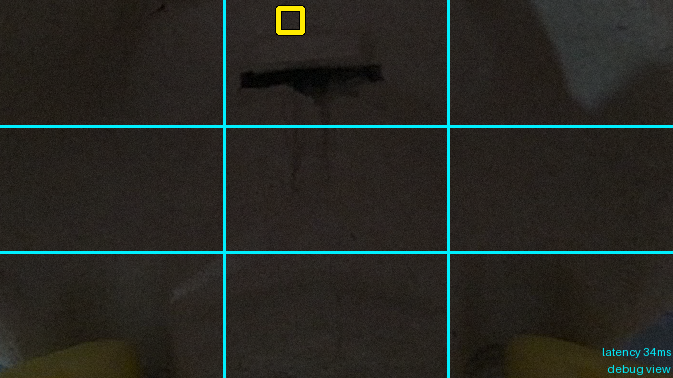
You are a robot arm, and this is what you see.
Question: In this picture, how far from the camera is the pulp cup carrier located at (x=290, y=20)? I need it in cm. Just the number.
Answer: 11.5

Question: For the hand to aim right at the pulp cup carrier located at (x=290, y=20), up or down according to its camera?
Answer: up

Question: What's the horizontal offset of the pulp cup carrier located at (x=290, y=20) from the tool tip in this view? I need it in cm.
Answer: left: 0.4

